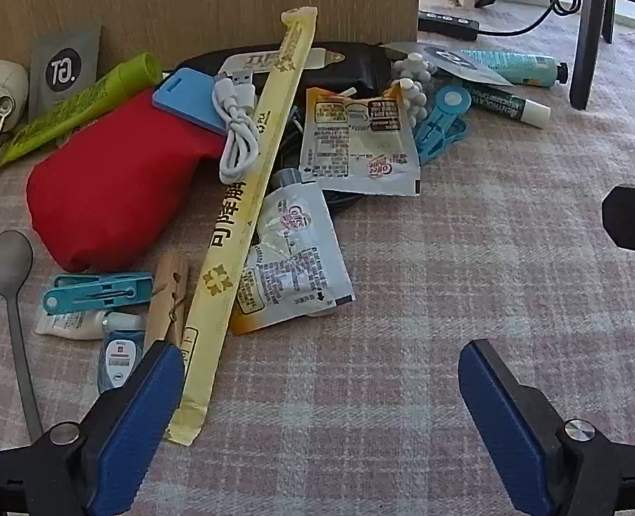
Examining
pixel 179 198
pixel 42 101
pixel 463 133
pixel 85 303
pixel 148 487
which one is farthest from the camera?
pixel 42 101

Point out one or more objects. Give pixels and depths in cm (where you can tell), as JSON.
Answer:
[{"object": "long yellow packet", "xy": [245, 217], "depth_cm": 18.3}, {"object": "grey spoon", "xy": [14, 286], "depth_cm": 19.4}, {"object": "pink checked cloth", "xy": [397, 452], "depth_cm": 15.3}, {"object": "red pouch", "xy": [121, 182], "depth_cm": 17.9}, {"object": "white USB cable", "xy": [238, 127]}]

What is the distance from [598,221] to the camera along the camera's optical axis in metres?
0.205

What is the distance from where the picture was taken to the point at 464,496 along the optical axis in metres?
0.141

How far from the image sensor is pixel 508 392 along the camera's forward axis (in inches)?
3.36

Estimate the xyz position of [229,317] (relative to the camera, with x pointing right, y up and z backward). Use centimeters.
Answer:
(-3.6, -2.4, -17.1)

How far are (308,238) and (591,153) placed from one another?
199 millimetres

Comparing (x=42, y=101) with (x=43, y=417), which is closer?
(x=43, y=417)

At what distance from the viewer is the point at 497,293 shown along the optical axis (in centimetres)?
18.6

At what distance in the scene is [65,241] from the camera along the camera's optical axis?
169mm

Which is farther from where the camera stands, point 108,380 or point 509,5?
point 509,5

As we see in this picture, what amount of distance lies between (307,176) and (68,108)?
0.180m

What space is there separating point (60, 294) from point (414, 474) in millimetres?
166

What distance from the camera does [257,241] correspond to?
7.28 inches

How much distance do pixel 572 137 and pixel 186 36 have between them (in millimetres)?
278

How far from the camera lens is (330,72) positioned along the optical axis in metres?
0.229

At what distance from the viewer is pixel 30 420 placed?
0.157 meters

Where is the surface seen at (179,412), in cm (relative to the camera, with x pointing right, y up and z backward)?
(-5.5, -6.2, -15.5)
